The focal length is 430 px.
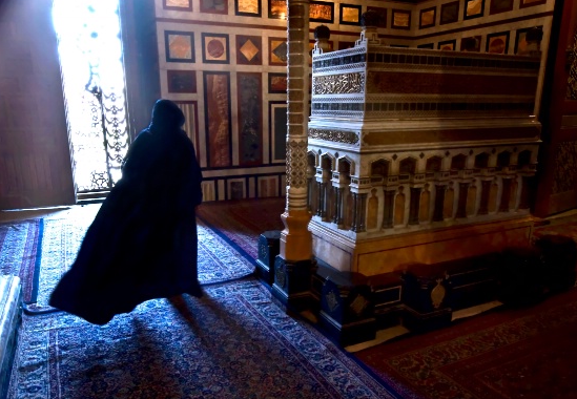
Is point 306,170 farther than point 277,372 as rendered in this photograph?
Yes

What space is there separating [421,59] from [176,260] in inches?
90.2

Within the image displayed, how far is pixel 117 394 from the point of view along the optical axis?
7.07 ft

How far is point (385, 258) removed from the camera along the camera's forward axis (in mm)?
3267

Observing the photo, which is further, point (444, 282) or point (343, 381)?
point (444, 282)

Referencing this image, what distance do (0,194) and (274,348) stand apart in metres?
4.98

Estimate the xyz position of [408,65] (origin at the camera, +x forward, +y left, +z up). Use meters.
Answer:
(3.13, -0.84, 0.95)

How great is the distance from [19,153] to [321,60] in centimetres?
452

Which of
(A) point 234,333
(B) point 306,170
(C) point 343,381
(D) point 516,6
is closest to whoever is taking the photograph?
(C) point 343,381

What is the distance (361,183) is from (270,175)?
401 centimetres

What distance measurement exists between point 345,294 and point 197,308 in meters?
1.16

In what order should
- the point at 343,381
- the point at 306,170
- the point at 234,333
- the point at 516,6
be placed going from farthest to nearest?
the point at 516,6, the point at 306,170, the point at 234,333, the point at 343,381

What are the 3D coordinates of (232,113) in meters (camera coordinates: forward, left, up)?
(6.45, 0.86, 1.30)

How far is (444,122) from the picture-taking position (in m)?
3.39

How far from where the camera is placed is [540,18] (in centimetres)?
564

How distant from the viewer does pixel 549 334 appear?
294cm

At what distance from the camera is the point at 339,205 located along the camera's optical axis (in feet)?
10.9

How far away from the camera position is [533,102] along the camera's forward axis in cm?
389

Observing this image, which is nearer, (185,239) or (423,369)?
(423,369)

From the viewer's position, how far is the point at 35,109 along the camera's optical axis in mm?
5571

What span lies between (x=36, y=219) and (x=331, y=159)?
4116 mm

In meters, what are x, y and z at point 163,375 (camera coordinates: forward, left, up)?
(2.33, 0.71, -0.99)

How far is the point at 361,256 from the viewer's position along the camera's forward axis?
316cm
